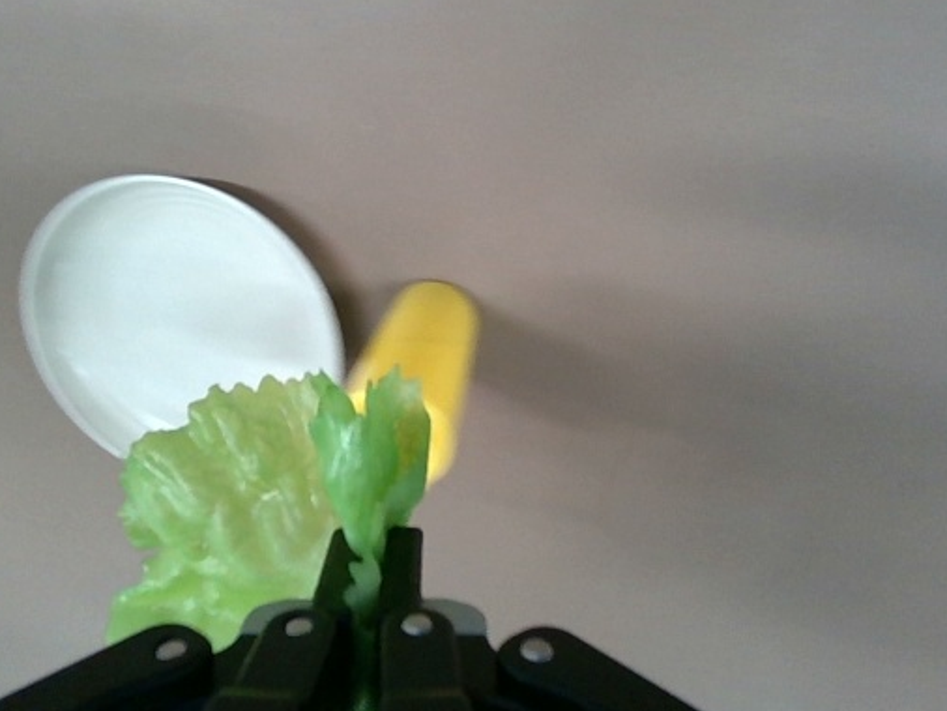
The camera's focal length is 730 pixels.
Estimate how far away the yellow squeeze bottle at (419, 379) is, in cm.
34.6
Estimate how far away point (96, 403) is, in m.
0.463
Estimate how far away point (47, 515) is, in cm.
53.2
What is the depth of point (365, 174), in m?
0.393
